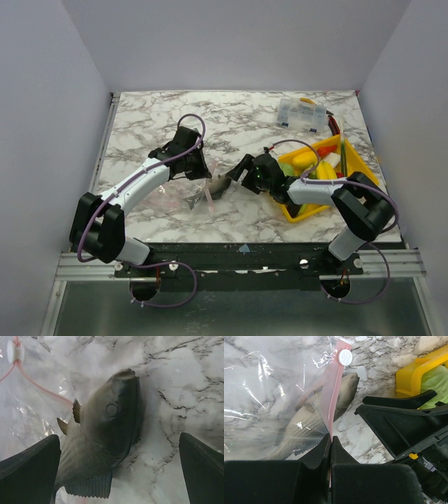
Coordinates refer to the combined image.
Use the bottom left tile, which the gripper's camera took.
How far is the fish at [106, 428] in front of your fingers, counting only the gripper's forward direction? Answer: 14 mm
